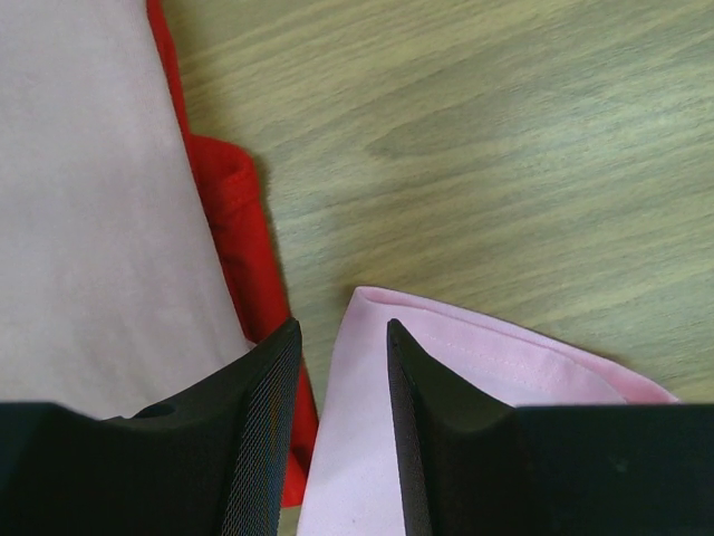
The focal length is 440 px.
1. When you look at this photo, can you tell me which of the two, pixel (x=650, y=467) or pixel (x=556, y=219), is positioned farther away from the camera that took it? Tell me briefly.
In this photo, of pixel (x=650, y=467) and pixel (x=556, y=219), the more distant one is pixel (x=556, y=219).
2. depth of pixel (x=326, y=360)
[cm] A rough figure will do. Tell me briefly.
The distance between the lens and pixel (x=326, y=360) is 19cm.
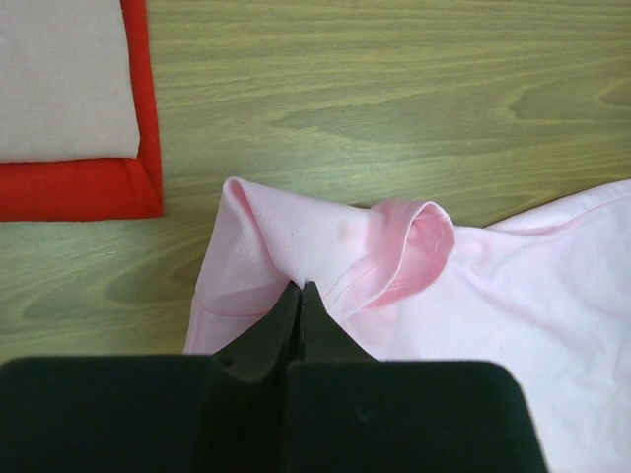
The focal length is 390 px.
3. When you look at this photo, can you tell me which of the two, pixel (x=215, y=15) or pixel (x=409, y=105), is positioned farther away from the camera that took it? Tell me briefly.
In this photo, of pixel (x=215, y=15) and pixel (x=409, y=105), the more distant one is pixel (x=409, y=105).
4. depth of pixel (x=210, y=145)
[cm] A rough figure will do. Tell me briefly.
The distance between the lens and pixel (x=210, y=145) is 21cm.
